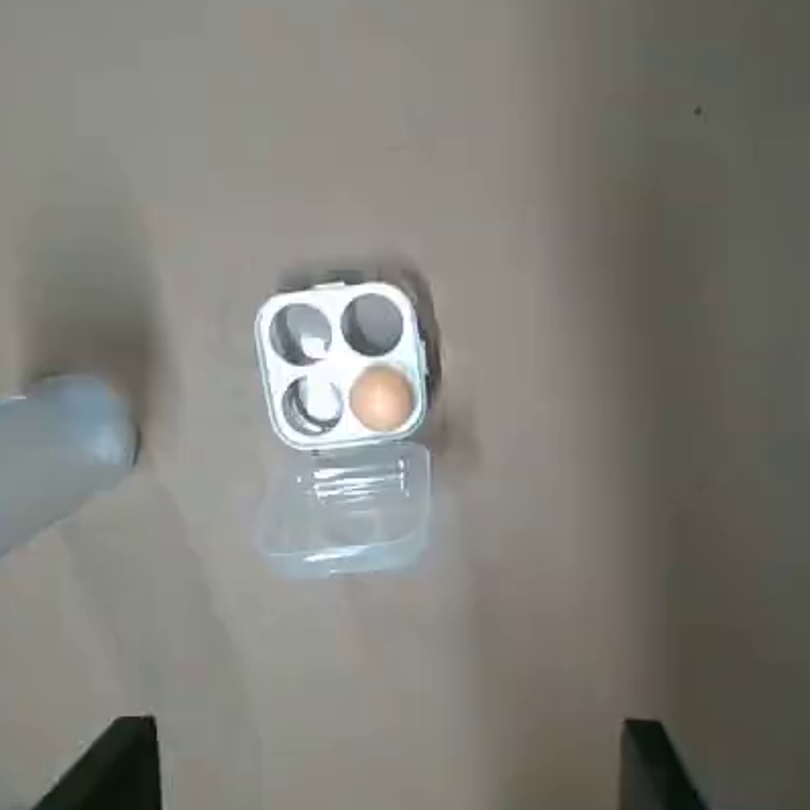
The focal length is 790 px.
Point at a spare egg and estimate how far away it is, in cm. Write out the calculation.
Position in the image: (379, 397)
Opposite edges: (360, 378), (403, 421)
Apparent size = √((403 − 360)² + (421 − 378)²) = 61 px
Real size ≈ 3.8 cm
Depth = focal length × real size ÷ apparent size = 790 × 3.8 ÷ 61 = 49.2 cm
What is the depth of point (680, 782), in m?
0.12
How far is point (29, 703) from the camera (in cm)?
61.5
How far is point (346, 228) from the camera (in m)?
0.52
